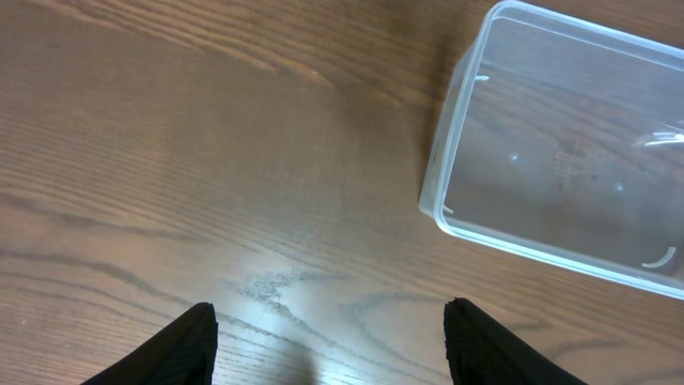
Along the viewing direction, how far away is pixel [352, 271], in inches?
13.9 in
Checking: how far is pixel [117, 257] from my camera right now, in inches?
13.4 in
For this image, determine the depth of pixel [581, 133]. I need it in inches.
14.3 in
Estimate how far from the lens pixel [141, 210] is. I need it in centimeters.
34.2 cm
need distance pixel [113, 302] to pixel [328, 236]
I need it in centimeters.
22.2 cm
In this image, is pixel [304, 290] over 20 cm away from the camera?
Yes
